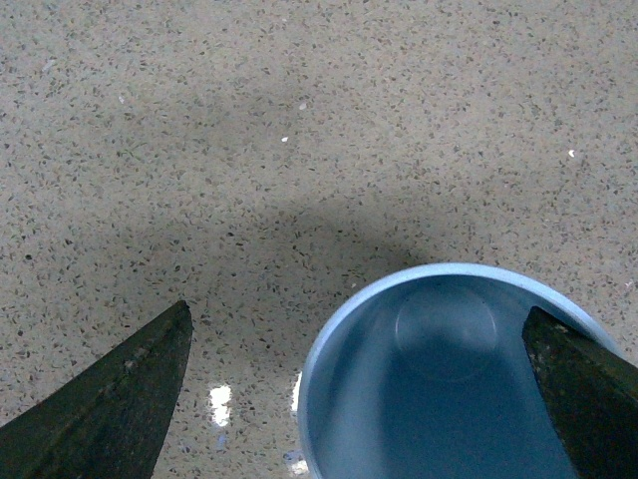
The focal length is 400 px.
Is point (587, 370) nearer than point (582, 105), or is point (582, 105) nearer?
point (587, 370)

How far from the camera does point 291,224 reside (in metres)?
0.20

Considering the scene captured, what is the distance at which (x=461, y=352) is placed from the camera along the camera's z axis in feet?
0.58

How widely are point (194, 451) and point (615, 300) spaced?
221mm

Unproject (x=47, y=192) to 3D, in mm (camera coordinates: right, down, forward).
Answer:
(-128, -25, 187)

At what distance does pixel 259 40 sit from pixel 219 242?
0.11 metres

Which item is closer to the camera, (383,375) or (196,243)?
(383,375)

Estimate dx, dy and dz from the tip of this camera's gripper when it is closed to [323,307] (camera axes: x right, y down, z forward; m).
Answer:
(-0.008, 0.012, 0.092)

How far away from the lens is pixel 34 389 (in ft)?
0.58

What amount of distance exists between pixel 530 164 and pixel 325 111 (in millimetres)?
112

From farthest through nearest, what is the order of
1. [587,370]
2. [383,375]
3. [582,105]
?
[582,105], [383,375], [587,370]

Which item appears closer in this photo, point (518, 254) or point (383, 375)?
point (383, 375)

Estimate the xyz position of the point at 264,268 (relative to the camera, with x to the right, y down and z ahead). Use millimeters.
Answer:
(-26, 11, 192)

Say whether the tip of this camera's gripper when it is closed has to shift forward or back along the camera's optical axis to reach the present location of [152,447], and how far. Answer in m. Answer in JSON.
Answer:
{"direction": "back", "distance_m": 0.019}

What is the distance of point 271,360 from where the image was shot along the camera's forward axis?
18.9 cm

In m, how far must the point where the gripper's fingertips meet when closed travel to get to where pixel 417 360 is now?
0.09

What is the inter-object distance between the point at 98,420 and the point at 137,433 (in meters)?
0.01

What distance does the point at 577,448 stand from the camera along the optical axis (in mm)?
84

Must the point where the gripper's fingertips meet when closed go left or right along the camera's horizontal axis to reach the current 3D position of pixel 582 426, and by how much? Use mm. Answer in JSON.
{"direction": "right", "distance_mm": 45}

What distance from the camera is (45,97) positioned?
0.629 feet

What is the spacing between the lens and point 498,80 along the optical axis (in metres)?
0.21

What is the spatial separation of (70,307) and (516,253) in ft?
0.72

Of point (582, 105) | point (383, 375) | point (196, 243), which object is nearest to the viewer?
point (383, 375)

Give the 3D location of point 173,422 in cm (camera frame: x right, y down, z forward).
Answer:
(-6.6, 8.1, 18.1)

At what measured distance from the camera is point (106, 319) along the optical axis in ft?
0.60

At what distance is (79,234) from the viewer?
186 mm

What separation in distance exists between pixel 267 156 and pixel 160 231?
0.207 feet
